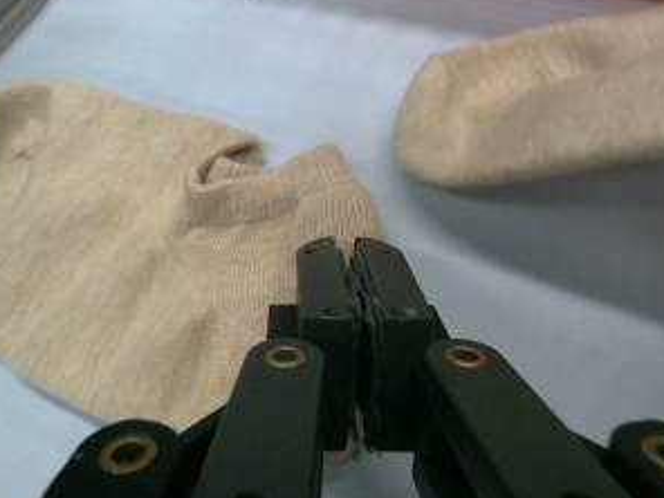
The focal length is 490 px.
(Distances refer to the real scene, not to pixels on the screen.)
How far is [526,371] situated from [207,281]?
0.070 meters

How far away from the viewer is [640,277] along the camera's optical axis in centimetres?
10.9

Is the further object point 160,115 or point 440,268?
point 160,115

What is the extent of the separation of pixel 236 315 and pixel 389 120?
75 mm

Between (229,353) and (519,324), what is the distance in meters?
0.062

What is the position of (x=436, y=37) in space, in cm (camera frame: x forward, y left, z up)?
(15.8, -3.3, 6.8)

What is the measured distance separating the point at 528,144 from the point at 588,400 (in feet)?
0.173

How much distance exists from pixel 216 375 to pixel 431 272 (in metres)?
0.054

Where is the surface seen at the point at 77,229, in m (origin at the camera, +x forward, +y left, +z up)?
(0.124, 0.067, 0.005)

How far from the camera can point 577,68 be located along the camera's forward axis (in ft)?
0.433

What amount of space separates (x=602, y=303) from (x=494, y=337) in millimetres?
24

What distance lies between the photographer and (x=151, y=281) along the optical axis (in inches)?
4.41

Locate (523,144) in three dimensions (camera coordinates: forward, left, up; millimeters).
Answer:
(105, -40, 22)

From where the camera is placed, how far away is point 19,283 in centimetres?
11.9

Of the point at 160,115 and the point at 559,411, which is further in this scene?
the point at 160,115

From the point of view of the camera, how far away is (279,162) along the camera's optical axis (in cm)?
14.1

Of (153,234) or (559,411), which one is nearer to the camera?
(559,411)

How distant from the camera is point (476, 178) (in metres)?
0.111

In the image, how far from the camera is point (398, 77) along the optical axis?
0.496ft

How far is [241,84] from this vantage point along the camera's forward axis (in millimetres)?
160

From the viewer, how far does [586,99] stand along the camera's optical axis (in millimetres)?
98

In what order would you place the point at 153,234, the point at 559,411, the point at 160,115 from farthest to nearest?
the point at 160,115 → the point at 153,234 → the point at 559,411

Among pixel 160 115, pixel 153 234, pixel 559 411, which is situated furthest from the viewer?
pixel 160 115
